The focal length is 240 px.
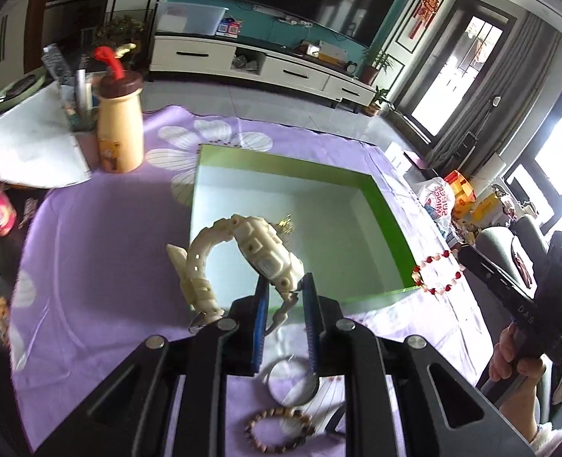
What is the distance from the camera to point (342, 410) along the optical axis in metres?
0.190

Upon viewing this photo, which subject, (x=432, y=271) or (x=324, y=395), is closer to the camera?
(x=324, y=395)

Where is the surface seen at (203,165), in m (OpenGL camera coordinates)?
(-0.104, 0.083, -0.293)

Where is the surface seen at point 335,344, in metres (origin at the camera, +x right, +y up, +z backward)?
(0.019, -0.040, -0.073)

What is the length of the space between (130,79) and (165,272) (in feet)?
0.782

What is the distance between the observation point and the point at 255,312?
87 mm

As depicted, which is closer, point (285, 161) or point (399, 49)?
point (285, 161)

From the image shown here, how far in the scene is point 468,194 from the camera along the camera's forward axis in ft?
3.844

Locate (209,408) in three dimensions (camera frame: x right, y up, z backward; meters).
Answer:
(-0.017, -0.044, -0.043)

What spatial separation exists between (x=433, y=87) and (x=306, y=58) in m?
1.828

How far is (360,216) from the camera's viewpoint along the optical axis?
0.389 meters

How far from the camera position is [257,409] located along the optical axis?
7.14 inches

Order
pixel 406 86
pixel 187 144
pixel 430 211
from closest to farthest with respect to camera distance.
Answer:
pixel 187 144, pixel 430 211, pixel 406 86

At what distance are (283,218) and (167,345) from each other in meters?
0.281

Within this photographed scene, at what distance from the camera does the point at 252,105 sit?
1.485m

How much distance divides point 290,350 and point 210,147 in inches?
10.11

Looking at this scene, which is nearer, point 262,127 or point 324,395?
point 324,395

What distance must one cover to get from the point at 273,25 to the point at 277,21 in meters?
0.057

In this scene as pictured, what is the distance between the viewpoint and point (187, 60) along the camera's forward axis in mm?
1247

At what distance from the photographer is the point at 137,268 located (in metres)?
0.222

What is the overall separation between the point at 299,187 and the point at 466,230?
139.5cm

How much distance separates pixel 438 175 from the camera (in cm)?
188.7

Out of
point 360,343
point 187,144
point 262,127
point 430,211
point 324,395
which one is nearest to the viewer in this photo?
point 360,343
